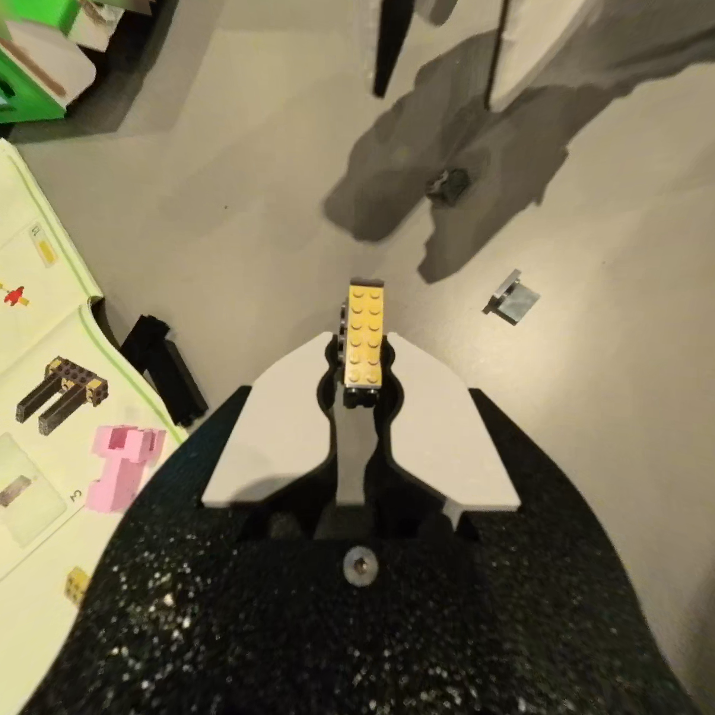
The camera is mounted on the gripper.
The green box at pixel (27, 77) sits 21.8 cm from the camera.
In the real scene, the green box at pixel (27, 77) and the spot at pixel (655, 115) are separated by 40.3 cm, point to point.
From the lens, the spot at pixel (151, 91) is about 23.6 cm away.
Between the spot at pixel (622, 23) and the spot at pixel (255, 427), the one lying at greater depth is the spot at pixel (622, 23).
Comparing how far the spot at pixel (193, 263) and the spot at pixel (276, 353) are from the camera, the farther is the spot at pixel (193, 263).
